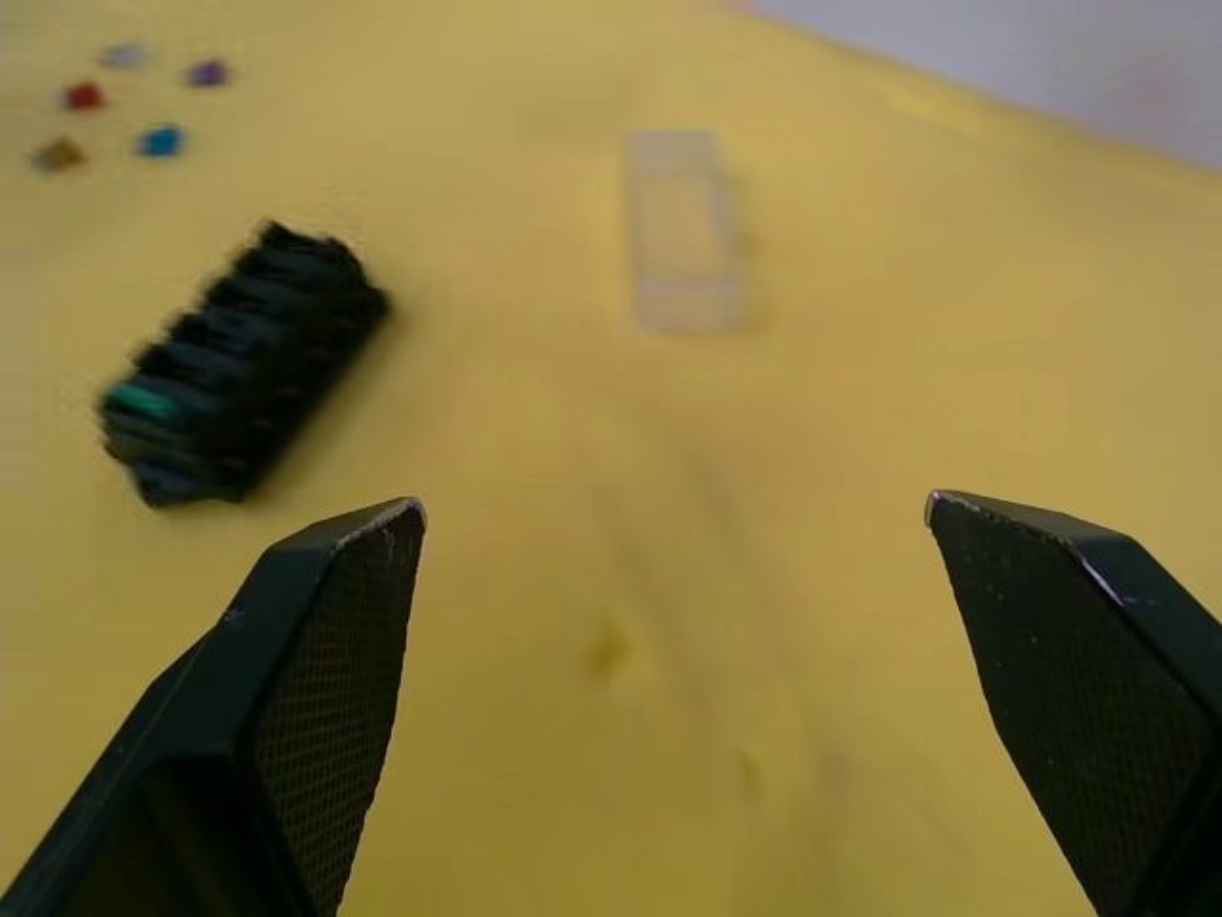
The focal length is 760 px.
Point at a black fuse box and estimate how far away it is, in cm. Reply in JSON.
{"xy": [214, 400], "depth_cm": 20.9}
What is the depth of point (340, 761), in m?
0.071
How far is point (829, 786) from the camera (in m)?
0.173
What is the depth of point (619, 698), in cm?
19.2
